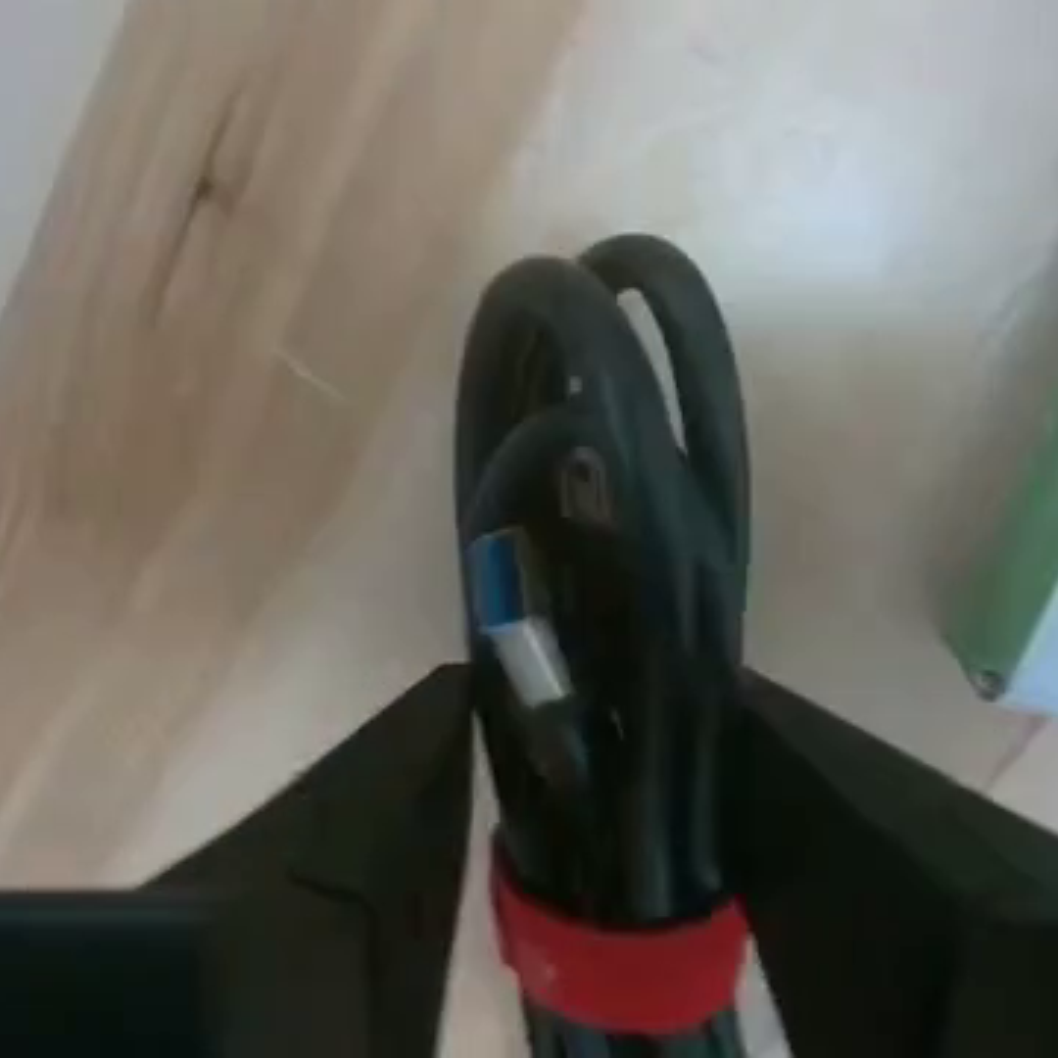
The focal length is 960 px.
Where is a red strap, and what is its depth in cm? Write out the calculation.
Location: (639, 983)
Opposite edges: (501, 934), (735, 978)
Size in pixels = √((735 - 501)² + (978 - 934)²) = 238 px
Actual size ≈ 2.3 cm
Distance = focal length × actual size / size in pixels = 960 × 2.3 / 238 = 9.3 cm
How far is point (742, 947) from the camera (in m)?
0.094
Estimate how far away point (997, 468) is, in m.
0.114
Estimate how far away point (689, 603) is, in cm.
8.6
